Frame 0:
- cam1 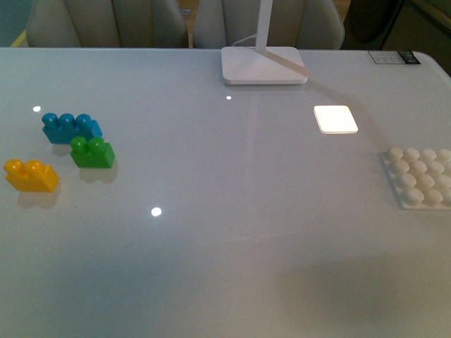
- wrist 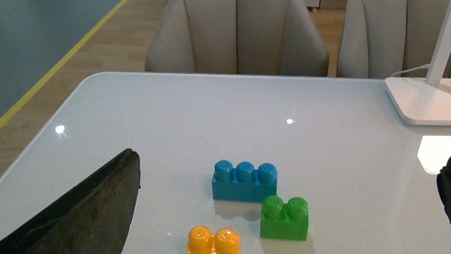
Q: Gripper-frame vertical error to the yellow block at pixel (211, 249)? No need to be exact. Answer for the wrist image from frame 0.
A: down 308 mm
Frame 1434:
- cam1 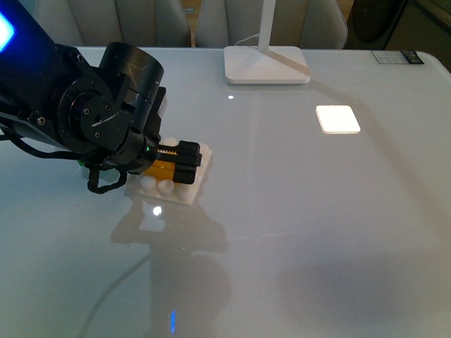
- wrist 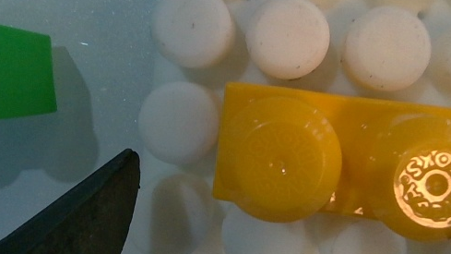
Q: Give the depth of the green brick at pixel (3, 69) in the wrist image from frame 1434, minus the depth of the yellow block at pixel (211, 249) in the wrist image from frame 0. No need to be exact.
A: -308 mm
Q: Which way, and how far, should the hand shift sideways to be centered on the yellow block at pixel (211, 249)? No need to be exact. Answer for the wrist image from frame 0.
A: left 59 mm
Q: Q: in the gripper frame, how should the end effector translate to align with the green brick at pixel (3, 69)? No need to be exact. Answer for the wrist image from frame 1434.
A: left 91 mm, then up 15 mm
